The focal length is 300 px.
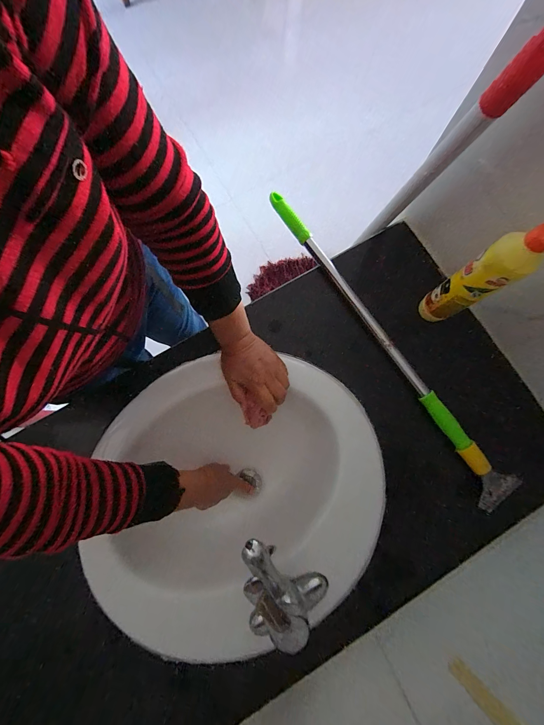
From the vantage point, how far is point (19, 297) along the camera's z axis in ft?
0.661

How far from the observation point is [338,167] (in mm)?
1955

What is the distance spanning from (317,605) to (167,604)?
222 millimetres

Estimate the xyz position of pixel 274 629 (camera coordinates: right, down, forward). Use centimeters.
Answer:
(0.3, 33.1, 36.8)

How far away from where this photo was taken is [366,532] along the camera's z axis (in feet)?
1.515

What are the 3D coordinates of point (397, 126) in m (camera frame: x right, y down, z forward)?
(0.731, -1.371, 1.720)

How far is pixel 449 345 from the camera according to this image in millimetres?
549

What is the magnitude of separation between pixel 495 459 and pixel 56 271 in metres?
0.644

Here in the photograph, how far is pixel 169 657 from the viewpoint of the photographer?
430mm

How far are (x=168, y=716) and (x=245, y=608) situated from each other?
0.209 metres

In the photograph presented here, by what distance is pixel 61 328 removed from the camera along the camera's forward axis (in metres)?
0.235

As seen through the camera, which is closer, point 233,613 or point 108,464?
point 108,464

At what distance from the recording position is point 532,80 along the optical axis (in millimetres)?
284

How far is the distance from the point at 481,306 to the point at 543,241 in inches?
8.06

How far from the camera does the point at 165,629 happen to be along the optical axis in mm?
434

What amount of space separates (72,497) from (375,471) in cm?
42.0

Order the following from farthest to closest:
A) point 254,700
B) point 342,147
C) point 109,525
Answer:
point 342,147 > point 254,700 > point 109,525

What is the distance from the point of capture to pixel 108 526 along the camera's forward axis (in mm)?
348

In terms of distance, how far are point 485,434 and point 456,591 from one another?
0.246 m

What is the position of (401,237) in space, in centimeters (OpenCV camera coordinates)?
(24.7, -23.9, 56.5)

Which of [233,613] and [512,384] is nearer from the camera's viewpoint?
[233,613]

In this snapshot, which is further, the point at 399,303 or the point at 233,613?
the point at 399,303

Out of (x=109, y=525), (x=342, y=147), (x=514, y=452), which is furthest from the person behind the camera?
(x=342, y=147)
